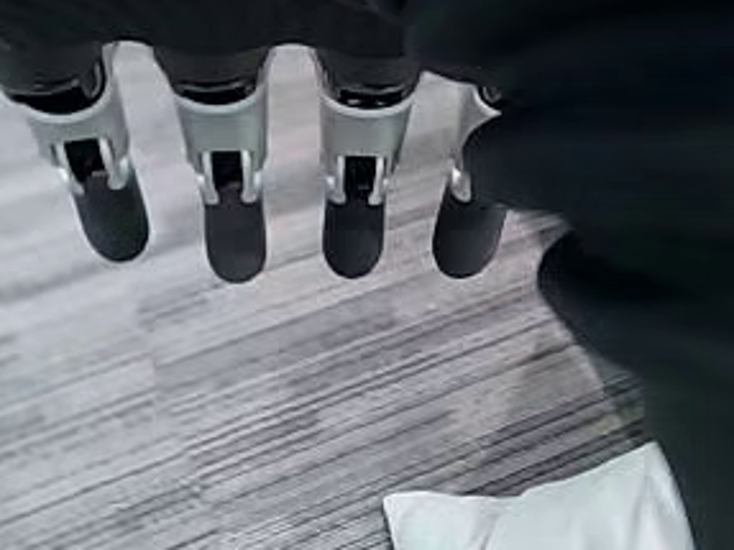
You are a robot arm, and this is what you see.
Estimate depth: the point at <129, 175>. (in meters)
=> 0.161 meters or so.
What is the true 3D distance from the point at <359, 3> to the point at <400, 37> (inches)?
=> They're about 1.4 inches apart.
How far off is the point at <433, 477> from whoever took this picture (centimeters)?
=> Roughly 56.6 centimeters from the viewpoint.
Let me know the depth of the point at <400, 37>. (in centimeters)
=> Close to 11.5 centimeters.
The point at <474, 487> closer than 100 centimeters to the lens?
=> Yes.
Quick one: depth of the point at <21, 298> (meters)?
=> Roughly 0.568 meters from the viewpoint.
